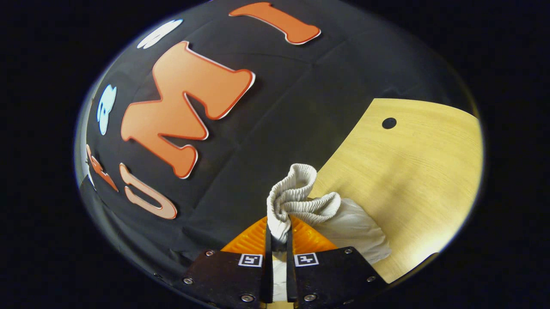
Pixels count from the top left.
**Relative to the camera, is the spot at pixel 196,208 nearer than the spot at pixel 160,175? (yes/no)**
no

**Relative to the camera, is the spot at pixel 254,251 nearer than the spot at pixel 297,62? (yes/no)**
yes

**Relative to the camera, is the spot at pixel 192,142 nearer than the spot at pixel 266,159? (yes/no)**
yes

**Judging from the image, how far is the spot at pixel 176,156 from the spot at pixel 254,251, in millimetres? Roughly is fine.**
419 mm

